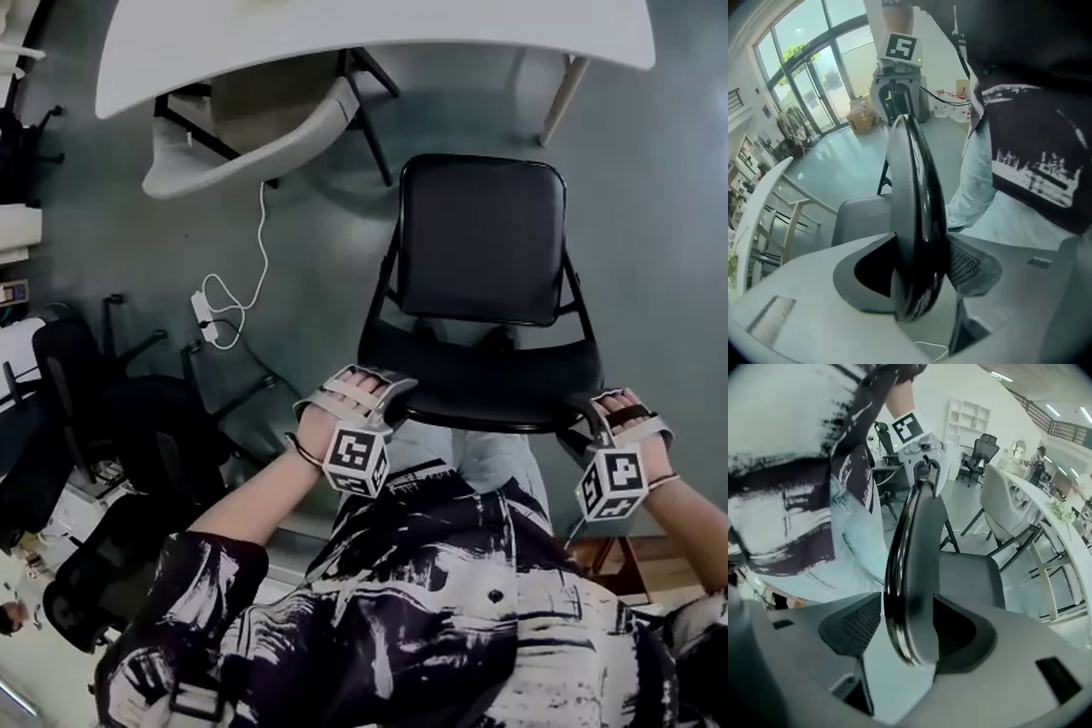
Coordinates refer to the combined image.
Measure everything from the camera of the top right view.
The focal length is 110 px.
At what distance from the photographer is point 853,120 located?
2.038 m

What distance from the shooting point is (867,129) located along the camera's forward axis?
224.5 centimetres

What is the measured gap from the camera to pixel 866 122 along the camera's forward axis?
6.915 feet

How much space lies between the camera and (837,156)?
188.6 cm

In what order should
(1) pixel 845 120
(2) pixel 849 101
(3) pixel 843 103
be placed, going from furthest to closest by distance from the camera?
(1) pixel 845 120, (3) pixel 843 103, (2) pixel 849 101

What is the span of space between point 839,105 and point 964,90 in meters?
3.389

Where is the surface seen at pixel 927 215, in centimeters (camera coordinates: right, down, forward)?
(1.4, 2.7, 8.4)

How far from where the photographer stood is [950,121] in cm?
190.4

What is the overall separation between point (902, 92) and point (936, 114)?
7.434 ft

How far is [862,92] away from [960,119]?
8.492ft

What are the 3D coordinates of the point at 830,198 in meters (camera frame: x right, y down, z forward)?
(-1.075, 0.228, 1.277)

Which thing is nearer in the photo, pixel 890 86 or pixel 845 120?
pixel 890 86

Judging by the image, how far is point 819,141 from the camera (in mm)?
2672

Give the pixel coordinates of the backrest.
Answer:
[914, 185]

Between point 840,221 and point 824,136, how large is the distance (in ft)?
12.333

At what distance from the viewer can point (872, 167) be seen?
1488 mm

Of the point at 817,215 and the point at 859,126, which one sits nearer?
the point at 817,215

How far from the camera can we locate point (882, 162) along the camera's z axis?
151.3cm
